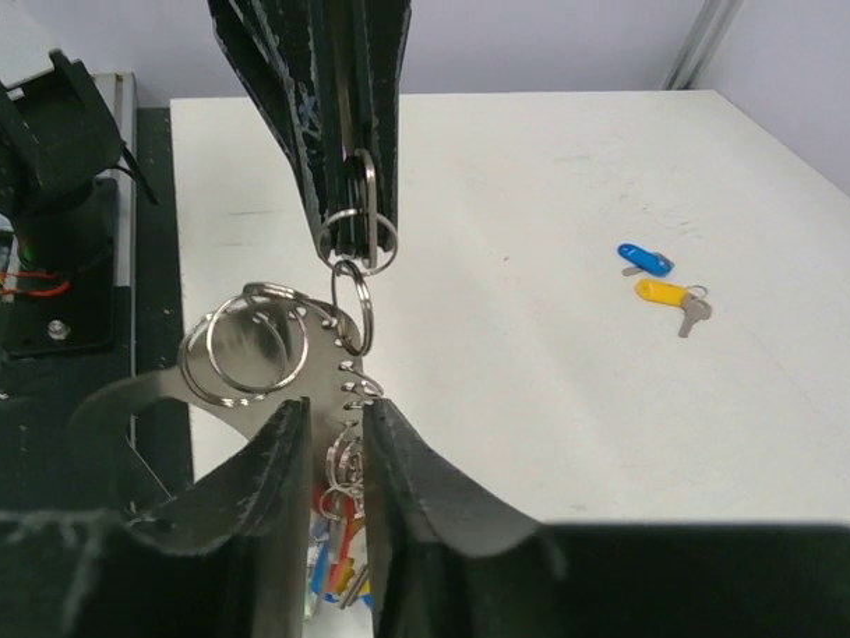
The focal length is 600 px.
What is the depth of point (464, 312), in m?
0.474
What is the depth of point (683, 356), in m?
0.463
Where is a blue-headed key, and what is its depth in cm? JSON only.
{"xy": [642, 258], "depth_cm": 53.3}
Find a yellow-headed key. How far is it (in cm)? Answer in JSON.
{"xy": [667, 293], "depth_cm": 50.6}
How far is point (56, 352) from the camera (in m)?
0.408
